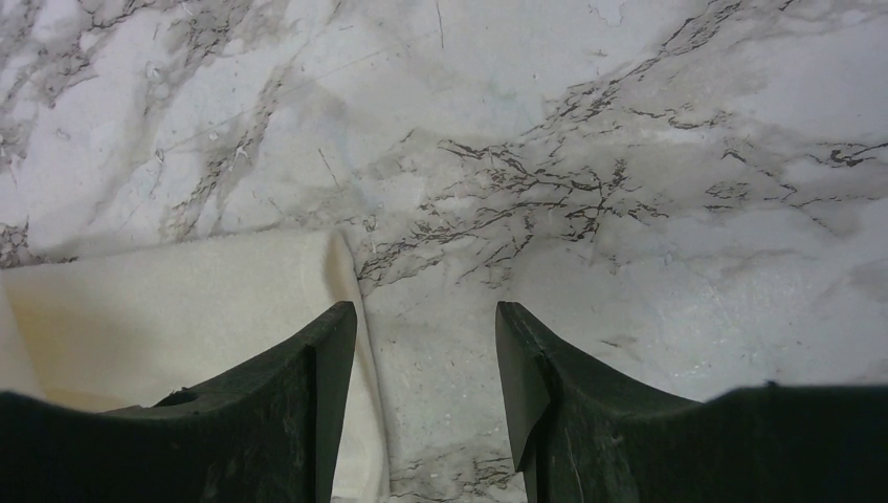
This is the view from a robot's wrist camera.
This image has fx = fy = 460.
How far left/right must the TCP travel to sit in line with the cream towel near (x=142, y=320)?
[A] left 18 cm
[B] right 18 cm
[A]

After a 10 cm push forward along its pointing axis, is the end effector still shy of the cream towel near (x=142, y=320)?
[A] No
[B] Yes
[A]

